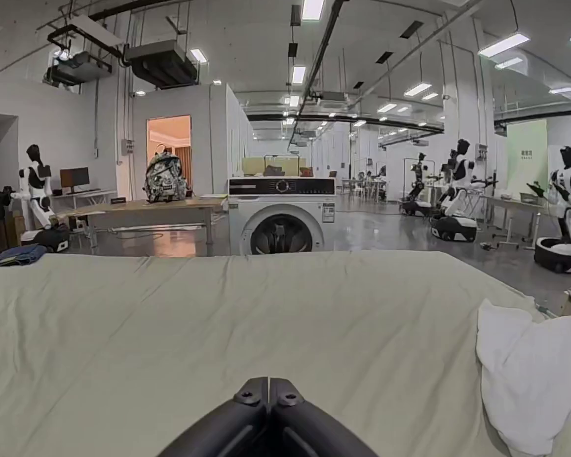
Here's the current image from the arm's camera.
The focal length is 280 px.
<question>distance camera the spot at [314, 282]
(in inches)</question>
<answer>roughly 28.7 inches</answer>
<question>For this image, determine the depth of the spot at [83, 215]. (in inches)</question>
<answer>roughly 48.6 inches</answer>
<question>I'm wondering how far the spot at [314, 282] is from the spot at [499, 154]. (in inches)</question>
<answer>roughly 278.3 inches</answer>
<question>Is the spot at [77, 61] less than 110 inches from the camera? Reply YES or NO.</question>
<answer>NO</answer>
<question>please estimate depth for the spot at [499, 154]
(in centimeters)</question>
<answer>roughly 531.7 centimeters</answer>
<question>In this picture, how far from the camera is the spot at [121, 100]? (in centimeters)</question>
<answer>roughly 532.2 centimeters</answer>
